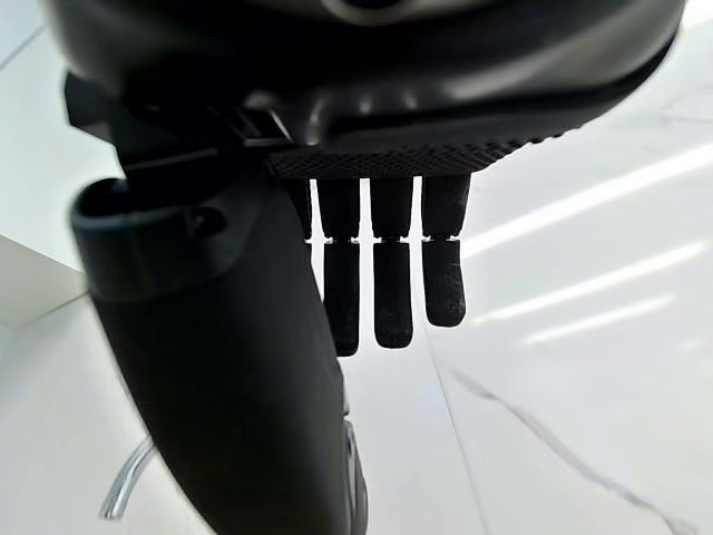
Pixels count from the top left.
- Tell me the distance between the camera and point (435, 504).
(A) 600 mm
(B) 1017 mm
(C) 209 mm
(D) 354 mm
- D
- Tell me the distance between the camera and point (635, 418).
(A) 203 mm
(B) 126 mm
(C) 327 mm
(D) 78 mm
- C
- Tell me the distance between the camera and point (598, 187).
(A) 452 mm
(B) 733 mm
- A
- Tell me the distance between the camera and point (680, 465).
(A) 146 mm
(B) 609 mm
(C) 71 mm
(D) 298 mm
- D
- Tell me the distance between the camera and point (252, 407).
(A) 49 mm
(B) 33 mm
(C) 15 mm
(D) 23 mm
- A
- Tell me the distance between the camera and point (614, 289).
(A) 208 mm
(B) 388 mm
- B
